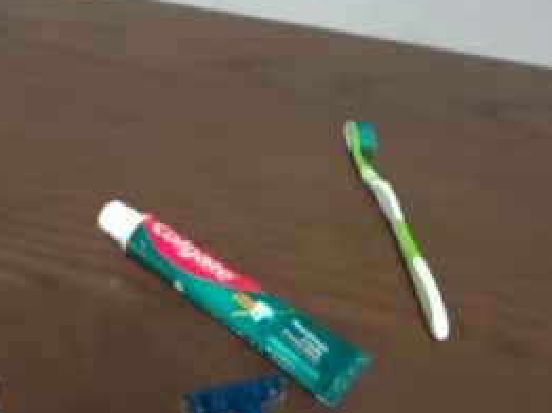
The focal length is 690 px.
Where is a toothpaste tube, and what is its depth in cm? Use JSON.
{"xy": [321, 361], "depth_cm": 29.2}
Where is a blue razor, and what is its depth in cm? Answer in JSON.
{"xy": [241, 397], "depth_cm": 28.1}
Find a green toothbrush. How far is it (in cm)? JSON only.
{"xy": [363, 144], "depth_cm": 44.7}
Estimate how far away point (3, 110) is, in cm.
42.9
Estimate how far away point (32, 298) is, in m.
0.309
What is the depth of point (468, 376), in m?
0.313
